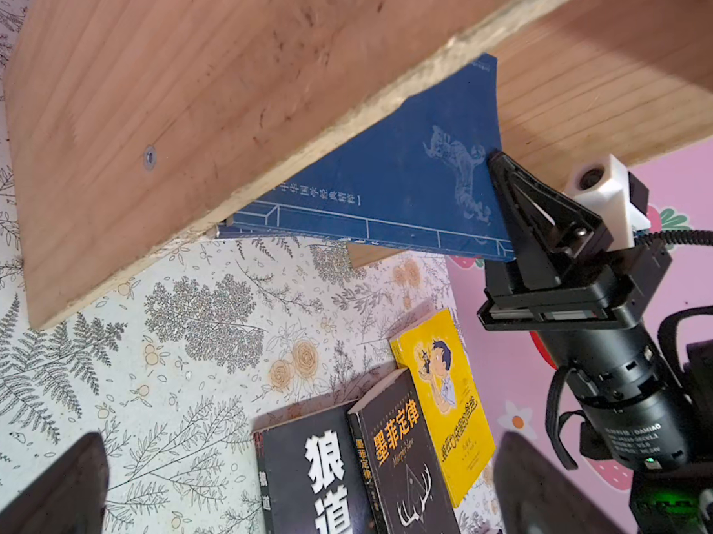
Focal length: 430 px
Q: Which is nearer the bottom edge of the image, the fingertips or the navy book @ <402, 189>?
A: The fingertips.
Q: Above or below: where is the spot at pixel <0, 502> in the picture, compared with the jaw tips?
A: Below.
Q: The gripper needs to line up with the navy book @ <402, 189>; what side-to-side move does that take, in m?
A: 0.047 meters to the right.
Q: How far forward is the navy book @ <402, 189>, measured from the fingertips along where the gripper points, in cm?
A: 13.2 centimeters.
